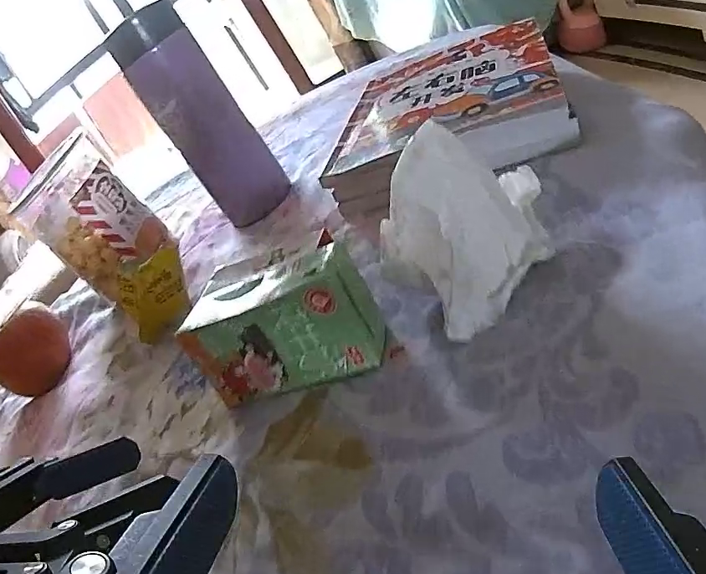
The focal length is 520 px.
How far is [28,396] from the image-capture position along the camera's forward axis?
40.9cm

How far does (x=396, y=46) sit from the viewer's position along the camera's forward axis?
181.2cm

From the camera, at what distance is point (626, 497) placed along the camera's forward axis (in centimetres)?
8.7

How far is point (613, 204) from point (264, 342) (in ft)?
0.533

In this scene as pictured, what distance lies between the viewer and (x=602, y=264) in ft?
0.600

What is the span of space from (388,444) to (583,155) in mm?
177

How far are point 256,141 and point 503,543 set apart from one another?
33.5cm

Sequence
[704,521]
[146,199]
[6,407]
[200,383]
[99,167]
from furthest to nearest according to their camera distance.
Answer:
[146,199]
[6,407]
[99,167]
[200,383]
[704,521]

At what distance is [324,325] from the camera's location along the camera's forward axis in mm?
204

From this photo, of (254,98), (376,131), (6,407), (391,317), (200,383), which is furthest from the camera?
(254,98)

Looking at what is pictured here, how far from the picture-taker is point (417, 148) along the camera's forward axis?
18.6 cm

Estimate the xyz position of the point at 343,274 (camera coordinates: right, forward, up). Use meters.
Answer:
(-0.004, 0.203, 0.005)

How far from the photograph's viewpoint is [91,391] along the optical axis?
1.121 ft

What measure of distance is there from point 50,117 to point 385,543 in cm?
355.6

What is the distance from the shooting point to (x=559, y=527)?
12.1 centimetres

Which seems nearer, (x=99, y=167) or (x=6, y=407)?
(x=99, y=167)

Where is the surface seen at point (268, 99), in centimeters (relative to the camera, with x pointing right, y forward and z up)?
(-55.4, 312.8, 119.2)

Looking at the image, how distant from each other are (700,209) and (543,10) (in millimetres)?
1526

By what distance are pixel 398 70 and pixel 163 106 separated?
0.195 metres

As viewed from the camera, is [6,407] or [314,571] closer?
[314,571]

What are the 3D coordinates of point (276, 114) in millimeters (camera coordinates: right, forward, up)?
(-96, 603, 210)

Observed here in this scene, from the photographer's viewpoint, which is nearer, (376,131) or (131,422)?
(131,422)

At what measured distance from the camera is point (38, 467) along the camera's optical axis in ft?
0.646
